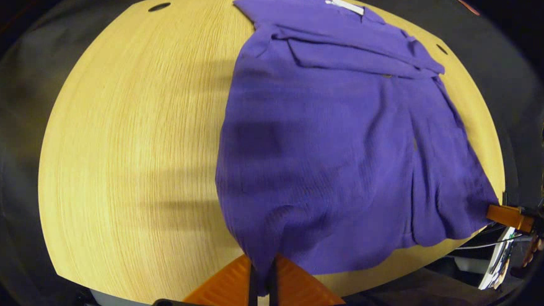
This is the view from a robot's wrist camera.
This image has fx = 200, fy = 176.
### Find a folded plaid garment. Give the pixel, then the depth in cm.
I can't see the folded plaid garment here.

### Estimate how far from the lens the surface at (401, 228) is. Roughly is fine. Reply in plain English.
It's 18 cm away.

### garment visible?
yes

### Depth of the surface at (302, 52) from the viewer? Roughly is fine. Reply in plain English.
I'd say 21 cm.

